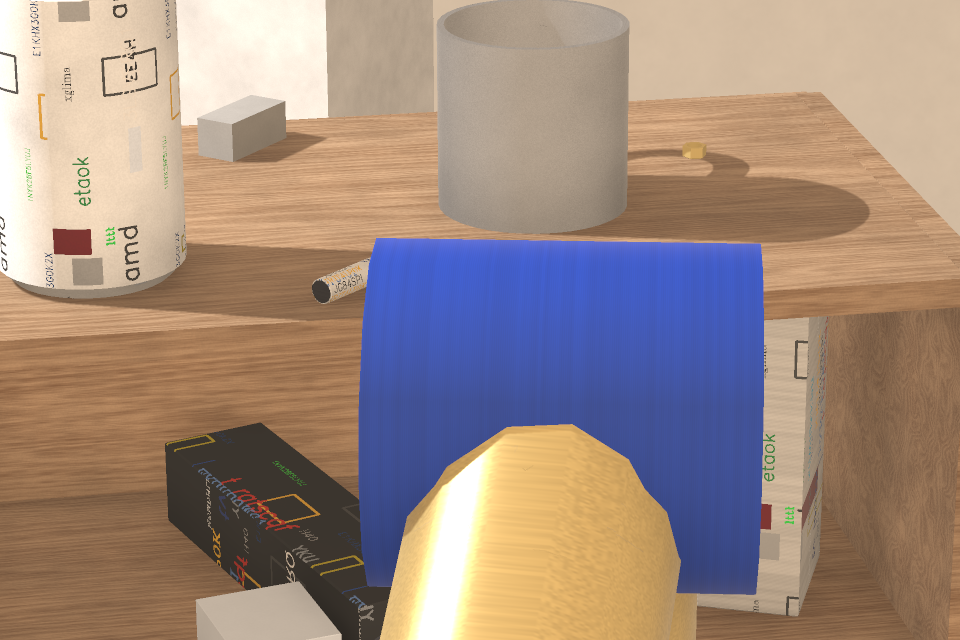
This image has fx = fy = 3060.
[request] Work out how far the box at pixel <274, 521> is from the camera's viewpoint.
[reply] 137 centimetres.
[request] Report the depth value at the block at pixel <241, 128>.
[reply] 139 centimetres.
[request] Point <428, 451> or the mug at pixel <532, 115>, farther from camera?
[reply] The mug at pixel <532, 115>.
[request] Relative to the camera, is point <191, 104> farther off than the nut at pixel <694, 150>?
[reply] Yep.
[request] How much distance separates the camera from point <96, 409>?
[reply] 148 centimetres.
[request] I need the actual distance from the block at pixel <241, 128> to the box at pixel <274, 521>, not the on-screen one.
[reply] 18 centimetres.
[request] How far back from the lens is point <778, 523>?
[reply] 135 centimetres.
